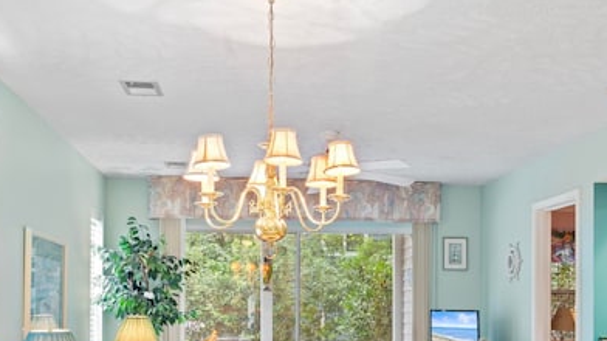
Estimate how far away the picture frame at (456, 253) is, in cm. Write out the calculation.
Endpoints: (455, 236), (455, 271)
Actual span ≈ 34.4 cm
Apparent span = 271 - 236 = 35 px
Focal length ≈ 810 px
Distance = focal length × actual span / apparent span = 810 × 34.4 / 35 = 796.1 cm
